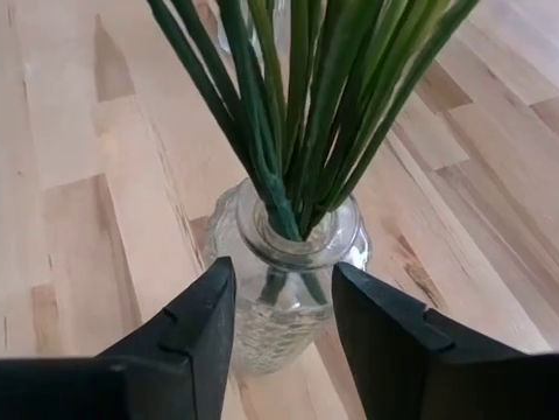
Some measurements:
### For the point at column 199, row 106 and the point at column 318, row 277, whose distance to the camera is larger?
point at column 199, row 106

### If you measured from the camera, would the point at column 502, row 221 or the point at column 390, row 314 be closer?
point at column 390, row 314

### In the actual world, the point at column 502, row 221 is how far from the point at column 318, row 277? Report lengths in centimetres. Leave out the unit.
22.0

